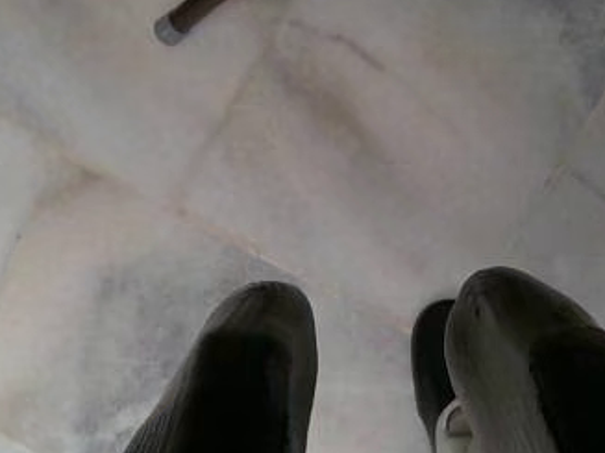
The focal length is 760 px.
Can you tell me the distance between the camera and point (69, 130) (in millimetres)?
715

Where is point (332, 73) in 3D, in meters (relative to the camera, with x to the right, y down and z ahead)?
(0.028, -0.139, 0.693)

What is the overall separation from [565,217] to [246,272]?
0.288 metres

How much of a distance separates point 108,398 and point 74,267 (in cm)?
12.5

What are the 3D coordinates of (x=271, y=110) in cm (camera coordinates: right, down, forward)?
(-2.8, -10.6, 69.6)

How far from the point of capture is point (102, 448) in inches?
26.96

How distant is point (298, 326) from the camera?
8.8cm

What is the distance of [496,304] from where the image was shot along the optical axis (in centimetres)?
8.6

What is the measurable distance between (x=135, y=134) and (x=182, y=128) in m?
0.044

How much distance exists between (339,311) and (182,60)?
0.903 ft

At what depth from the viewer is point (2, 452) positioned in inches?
27.43

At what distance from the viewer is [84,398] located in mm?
692

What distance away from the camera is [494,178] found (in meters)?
0.668

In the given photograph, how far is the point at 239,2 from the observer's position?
27.83 inches

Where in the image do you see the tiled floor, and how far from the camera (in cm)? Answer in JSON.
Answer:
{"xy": [8, 178], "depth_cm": 71.9}
